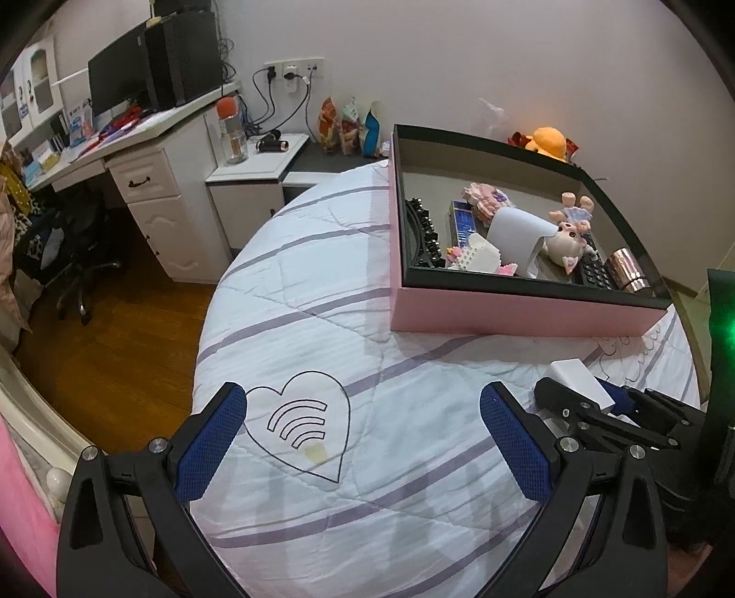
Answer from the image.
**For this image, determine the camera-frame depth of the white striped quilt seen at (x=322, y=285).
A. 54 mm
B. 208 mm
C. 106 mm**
B

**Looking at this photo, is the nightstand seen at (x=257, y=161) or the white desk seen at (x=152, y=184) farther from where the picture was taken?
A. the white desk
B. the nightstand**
B

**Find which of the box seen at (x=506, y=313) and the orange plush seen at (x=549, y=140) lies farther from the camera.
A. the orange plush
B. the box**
A

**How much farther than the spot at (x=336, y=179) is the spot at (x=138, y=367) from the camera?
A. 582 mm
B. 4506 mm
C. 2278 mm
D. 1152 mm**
A

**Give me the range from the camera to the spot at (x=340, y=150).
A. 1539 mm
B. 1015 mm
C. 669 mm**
B

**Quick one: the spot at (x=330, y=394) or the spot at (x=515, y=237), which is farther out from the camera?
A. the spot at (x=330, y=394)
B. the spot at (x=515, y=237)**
B

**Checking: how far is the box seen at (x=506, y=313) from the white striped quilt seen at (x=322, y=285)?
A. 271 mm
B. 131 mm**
B

